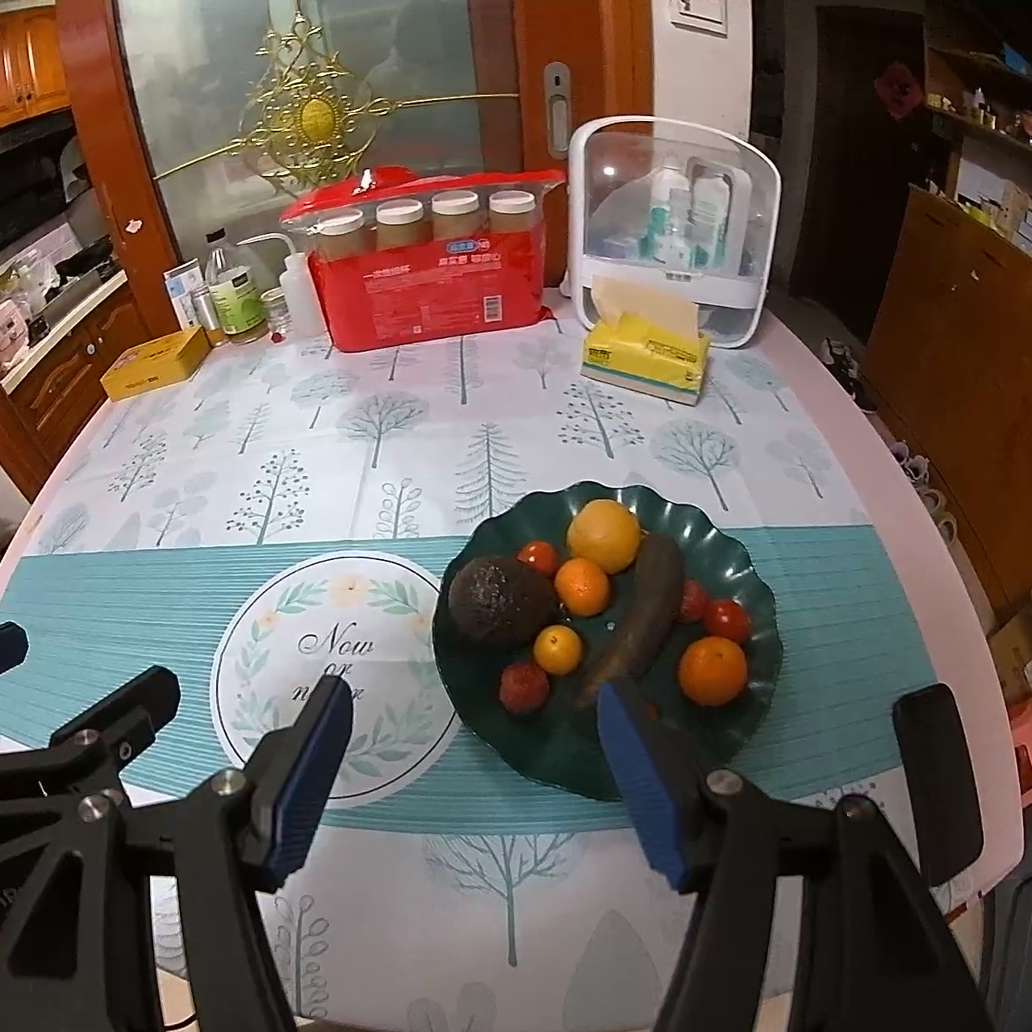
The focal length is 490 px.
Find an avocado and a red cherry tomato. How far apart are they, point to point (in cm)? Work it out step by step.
Avocado: at (502, 603), depth: about 29.6 cm
Red cherry tomato: at (725, 617), depth: about 29.6 cm
Offset across the image: about 15.1 cm
Depth offset = 29.6 - 29.6 = 0.0 cm
Straight-line distance = sqrt(offset across the image^2 + depth offset^2) = sqrt(15.1^2 + 0.0^2) = 15.1 cm
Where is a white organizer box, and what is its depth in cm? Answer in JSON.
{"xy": [618, 154], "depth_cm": 42.1}
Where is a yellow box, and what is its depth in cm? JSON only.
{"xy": [160, 362], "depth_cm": 60.3}
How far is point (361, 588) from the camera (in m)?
0.376
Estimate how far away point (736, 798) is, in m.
0.073
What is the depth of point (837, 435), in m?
0.448
